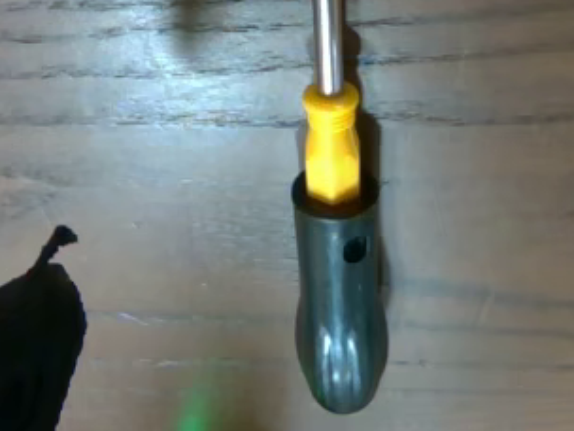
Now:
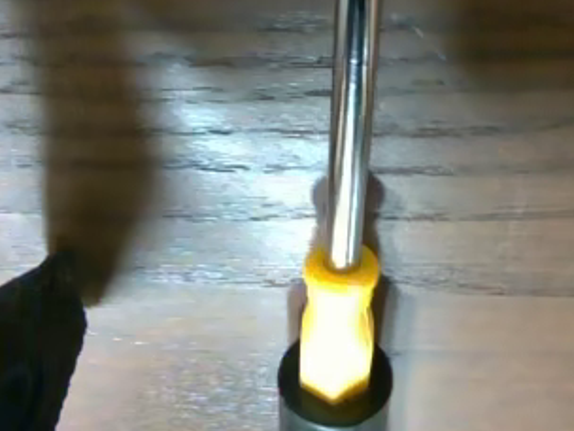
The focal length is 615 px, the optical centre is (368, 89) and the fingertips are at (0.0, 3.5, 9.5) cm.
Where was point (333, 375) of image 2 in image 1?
[330, 180]
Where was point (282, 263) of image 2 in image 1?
[289, 106]
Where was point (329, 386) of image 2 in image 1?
[328, 189]
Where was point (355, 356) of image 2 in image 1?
[347, 165]
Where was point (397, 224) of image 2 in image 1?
[373, 67]
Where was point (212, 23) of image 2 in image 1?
out of view
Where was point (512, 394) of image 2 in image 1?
[479, 210]
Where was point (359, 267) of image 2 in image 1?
[343, 93]
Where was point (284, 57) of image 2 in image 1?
out of view
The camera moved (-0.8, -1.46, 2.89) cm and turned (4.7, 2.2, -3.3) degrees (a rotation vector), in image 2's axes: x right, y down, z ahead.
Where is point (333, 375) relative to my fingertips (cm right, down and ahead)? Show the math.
In image 1: (330, 180)
Lens distortion: small
With the camera's turn undone = (330, 180) rotated by (-4.7, -2.2, 3.3) degrees = (299, 230)
Disparity in y = 230 - 375 = -145 px
Pixels from centre = 230 - 89 = 141 px
Depth = (focal length · move down - pixels from centre · move ahead) / disparity = (615 · (-1.46) - 141 · 2.89) / (-145) = (-897.9 - 407.49) / (-145) = -1305.39 / (-145) = 9.0 cm
Right of the camera = (x - centre x) · depth / focal length = (333 - 368) · 9.0 / 615 = -0.5 cm
Down from the camera = (y - centre y) · depth / focal length = (375 - 89) · 9.0 / 615 = 4.2 cm
Offset = (right, down, depth) - fingertips = (-0.5, 4.2, 9.0) - (0.0, 3.5, 9.5) = (-0.5, 0.7, -0.5) cm
Would the fingertips close on that exact spot? yes
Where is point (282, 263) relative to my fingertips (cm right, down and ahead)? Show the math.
In image 1: (289, 106)
Lens distortion: small
With the camera's turn undone = (289, 106) rotated by (-4.7, -2.2, 3.3) degrees = (262, 152)
Disparity in y = 152 - 263 = -111 px
Pixels from centre = 152 - 89 = 63 px
Depth = (focal length · move down - pixels from centre · move ahead) / disparity = (615 · (-1.46) - 63 · 2.89) / (-111) = (-897.9 - 182.07) / (-111) = -1079.97 / (-111) = 9.7 cm
Right of the camera = (x - centre x) · depth / focal length = (282 - 368) · 9.7 / 615 = -1.4 cm
Down from the camera = (y - centre y) · depth / focal length = (263 - 89) · 9.7 / 615 = 2.7 cm
Offset = (right, down, depth) - fingertips = (-1.4, 2.7, 9.7) - (0.0, 3.5, 9.5) = (-1.4, -0.8, 0.2) cm
Would the fingertips close on that exact spot? maybe
